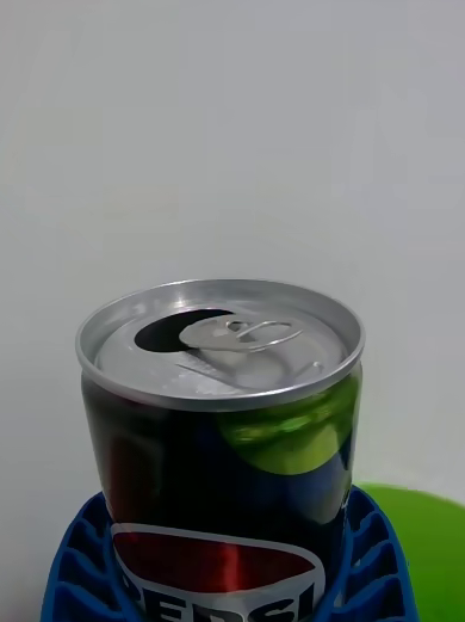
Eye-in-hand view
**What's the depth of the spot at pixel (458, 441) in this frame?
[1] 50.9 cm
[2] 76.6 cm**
[1]

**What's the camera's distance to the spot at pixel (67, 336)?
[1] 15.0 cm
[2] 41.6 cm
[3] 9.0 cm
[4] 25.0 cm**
[4]

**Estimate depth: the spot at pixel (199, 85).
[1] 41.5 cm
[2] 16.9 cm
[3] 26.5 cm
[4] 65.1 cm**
[3]

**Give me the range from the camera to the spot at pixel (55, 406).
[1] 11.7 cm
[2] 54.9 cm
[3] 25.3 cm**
[3]

